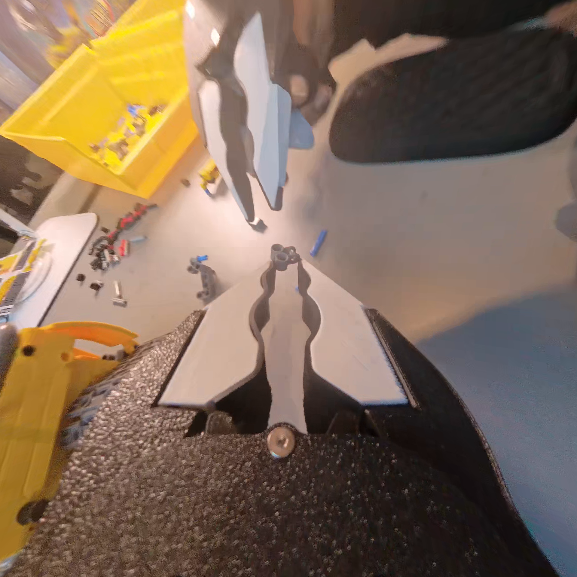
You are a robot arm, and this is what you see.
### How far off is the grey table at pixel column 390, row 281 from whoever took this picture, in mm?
175 mm

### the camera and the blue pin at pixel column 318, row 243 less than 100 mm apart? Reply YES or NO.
NO

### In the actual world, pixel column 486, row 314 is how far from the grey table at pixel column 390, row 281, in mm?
58 mm

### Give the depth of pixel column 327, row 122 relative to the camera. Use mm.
266 mm

